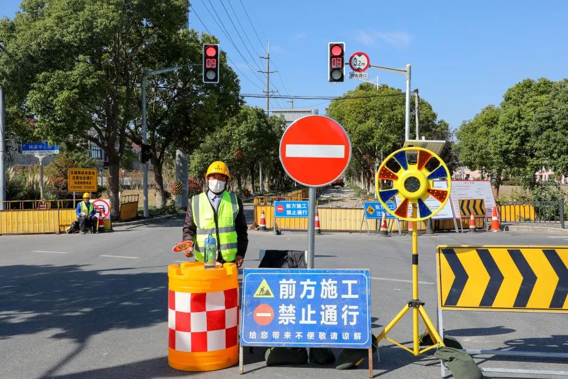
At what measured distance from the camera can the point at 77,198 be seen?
1335 inches

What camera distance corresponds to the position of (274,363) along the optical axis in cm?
523

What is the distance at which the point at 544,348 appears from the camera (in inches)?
228

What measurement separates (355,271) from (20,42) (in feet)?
68.4

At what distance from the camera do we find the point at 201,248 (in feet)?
18.8

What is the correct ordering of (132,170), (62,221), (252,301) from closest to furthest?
(252,301) < (62,221) < (132,170)

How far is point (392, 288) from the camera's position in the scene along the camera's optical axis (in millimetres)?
9083

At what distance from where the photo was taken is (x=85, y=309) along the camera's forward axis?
756 cm

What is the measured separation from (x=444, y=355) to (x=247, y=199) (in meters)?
50.1

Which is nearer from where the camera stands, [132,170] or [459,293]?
[459,293]

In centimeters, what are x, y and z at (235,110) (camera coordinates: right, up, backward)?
(-278, 449, -3211)

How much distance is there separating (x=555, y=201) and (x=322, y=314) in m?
20.1

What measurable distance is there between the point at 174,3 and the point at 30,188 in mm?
12078

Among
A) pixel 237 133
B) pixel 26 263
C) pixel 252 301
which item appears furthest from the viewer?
pixel 237 133

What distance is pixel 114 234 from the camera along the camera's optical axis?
20.1 m

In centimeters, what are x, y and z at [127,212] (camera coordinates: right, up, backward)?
(-730, -107, -2616)

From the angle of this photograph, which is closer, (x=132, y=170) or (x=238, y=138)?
(x=238, y=138)

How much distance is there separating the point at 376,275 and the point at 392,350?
467 cm

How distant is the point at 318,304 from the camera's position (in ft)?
16.9

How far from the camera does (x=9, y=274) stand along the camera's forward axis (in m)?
10.7

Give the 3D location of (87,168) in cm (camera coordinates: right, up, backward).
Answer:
(-809, 84, -2313)

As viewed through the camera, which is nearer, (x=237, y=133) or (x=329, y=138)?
(x=329, y=138)

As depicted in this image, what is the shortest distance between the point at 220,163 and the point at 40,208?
17.5 m
